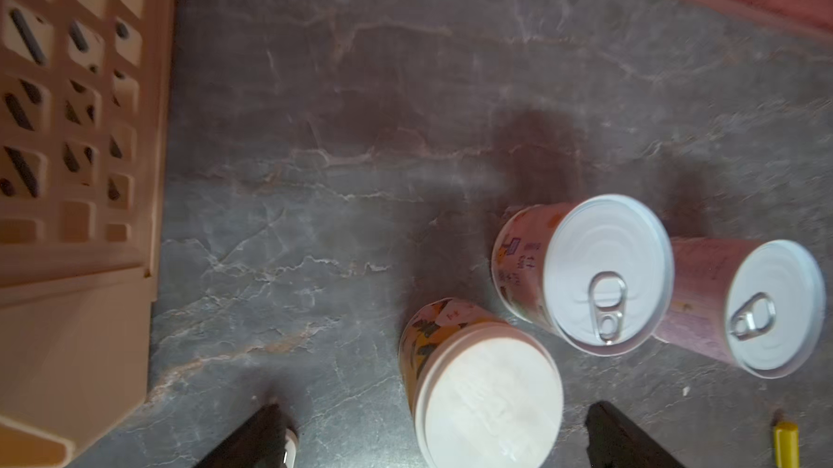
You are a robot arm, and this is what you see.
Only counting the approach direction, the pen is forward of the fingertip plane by 10 cm.
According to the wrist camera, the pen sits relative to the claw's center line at 16 cm down.
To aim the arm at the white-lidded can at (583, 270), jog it 7 cm to the right and 1 cm up.
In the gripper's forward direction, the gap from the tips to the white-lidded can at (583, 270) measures 7 cm.
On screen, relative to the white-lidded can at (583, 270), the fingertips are lower.
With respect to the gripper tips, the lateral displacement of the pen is 29 cm to the right.
